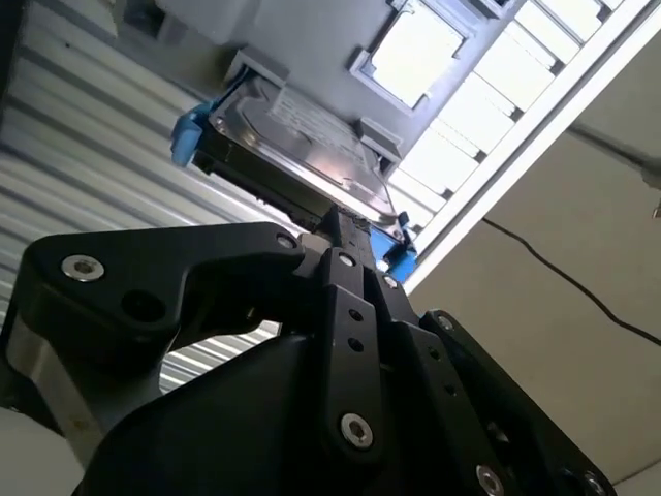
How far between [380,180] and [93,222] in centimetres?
26.6

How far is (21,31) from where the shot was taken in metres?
0.269

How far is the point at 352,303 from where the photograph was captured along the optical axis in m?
0.094

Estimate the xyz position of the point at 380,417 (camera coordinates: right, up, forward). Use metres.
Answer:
(0.008, -0.027, 0.067)

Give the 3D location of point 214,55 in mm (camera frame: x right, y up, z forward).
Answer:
(-80, 135, 278)

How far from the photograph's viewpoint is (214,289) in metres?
0.091

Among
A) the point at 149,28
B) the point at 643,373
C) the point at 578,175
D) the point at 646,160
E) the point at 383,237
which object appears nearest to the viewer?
the point at 383,237

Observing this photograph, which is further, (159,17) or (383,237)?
(159,17)

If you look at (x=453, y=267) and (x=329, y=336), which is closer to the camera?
(x=329, y=336)

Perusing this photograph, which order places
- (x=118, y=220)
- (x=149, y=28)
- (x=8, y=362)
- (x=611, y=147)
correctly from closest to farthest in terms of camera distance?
(x=8, y=362), (x=149, y=28), (x=118, y=220), (x=611, y=147)

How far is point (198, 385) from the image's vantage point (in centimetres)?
6.6

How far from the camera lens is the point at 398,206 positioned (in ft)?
1.148

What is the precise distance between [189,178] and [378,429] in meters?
0.308

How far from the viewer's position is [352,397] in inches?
2.67

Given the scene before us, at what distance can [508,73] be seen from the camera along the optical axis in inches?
11.57

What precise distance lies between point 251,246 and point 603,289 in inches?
63.48

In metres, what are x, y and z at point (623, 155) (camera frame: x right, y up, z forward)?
(0.365, 0.120, 0.505)

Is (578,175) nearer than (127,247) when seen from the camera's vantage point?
No

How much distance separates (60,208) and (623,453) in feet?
8.307

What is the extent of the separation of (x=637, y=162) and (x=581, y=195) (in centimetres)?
79.1

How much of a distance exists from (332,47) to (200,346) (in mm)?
322

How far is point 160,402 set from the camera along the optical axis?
0.060m

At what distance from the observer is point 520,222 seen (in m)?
1.224
